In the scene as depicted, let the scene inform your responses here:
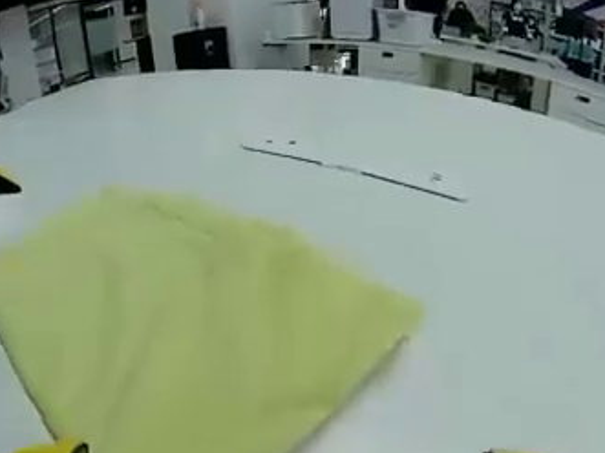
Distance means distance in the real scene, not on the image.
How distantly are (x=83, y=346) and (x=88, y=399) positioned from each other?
0.04 metres

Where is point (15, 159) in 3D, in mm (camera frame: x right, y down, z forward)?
(-565, -153, 607)

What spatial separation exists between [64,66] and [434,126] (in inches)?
254.56

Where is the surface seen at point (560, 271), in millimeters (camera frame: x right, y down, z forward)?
(220, 31, 274)

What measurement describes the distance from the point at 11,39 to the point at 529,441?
6924mm

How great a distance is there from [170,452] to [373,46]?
2.35m

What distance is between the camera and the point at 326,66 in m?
3.08

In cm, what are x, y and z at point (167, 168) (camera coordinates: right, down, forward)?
(-17.1, -7.6, 46.8)

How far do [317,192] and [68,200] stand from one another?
0.987 ft

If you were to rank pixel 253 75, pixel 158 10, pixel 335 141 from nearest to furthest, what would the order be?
pixel 335 141
pixel 253 75
pixel 158 10

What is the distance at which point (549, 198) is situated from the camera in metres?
0.39

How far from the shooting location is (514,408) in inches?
6.77

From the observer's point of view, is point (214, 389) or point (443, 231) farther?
point (443, 231)

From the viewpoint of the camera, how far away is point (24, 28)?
4351 mm

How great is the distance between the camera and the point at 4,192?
1.097ft

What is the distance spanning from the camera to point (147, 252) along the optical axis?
0.980 ft

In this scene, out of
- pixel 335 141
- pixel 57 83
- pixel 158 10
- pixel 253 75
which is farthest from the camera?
pixel 57 83

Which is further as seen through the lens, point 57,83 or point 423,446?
point 57,83

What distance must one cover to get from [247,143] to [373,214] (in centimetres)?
25.1

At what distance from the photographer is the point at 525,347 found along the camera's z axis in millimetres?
208

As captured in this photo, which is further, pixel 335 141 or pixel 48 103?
pixel 48 103

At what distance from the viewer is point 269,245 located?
30.0 centimetres

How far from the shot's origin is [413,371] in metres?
0.20
